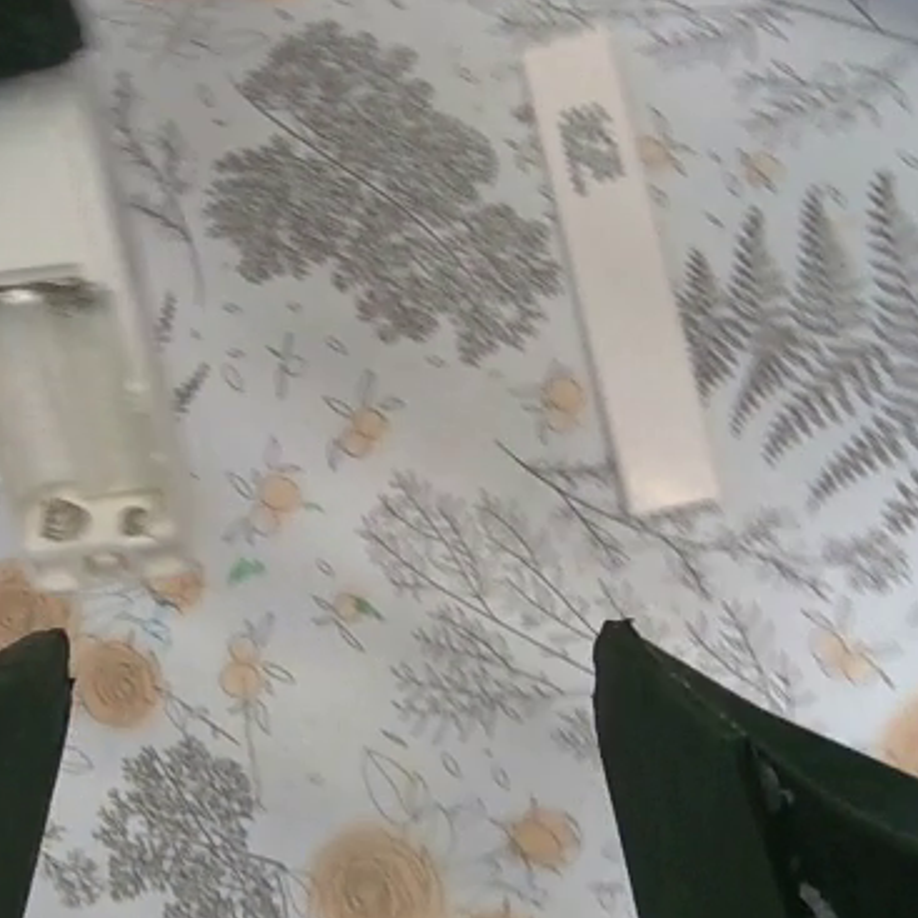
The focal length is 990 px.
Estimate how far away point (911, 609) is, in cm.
27.7
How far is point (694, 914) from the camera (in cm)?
10.9
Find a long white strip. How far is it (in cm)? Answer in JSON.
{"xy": [576, 91], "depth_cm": 30.2}
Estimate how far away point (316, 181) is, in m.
0.321
